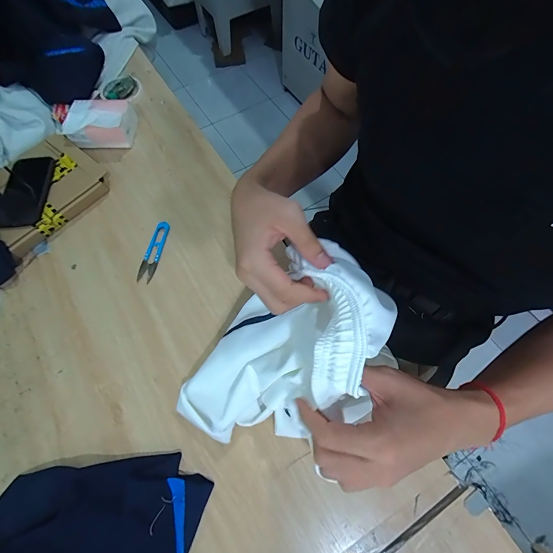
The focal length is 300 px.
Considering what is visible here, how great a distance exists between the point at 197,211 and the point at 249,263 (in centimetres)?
34.2

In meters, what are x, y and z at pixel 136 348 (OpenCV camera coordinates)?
(-0.224, 0.115, 0.484)

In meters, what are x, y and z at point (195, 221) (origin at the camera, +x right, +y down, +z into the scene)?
(-0.156, -0.107, 0.586)

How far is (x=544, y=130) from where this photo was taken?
32.1 centimetres

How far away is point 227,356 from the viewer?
0.406 m

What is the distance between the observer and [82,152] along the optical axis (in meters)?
0.634

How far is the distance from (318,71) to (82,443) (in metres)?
1.758

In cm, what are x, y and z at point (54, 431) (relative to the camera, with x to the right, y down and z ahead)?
(-31.6, 22.1, 43.4)

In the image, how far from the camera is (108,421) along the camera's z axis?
438 mm

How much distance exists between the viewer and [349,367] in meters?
0.253

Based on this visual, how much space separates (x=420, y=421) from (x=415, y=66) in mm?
366

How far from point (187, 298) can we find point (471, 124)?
46.4 cm

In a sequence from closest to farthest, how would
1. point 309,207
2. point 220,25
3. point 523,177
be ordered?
point 523,177 < point 309,207 < point 220,25

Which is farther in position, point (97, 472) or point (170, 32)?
point (170, 32)

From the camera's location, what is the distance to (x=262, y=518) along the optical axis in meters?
0.394

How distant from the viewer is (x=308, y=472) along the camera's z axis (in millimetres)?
409

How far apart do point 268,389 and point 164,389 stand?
178mm

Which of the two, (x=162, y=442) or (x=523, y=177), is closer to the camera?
(x=523, y=177)

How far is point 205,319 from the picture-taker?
1.638 ft

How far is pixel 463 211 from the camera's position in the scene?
36.6 centimetres

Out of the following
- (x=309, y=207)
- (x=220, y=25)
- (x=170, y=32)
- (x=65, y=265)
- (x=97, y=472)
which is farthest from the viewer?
(x=170, y=32)

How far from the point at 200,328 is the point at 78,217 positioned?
0.339 meters

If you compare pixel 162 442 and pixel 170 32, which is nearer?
pixel 162 442
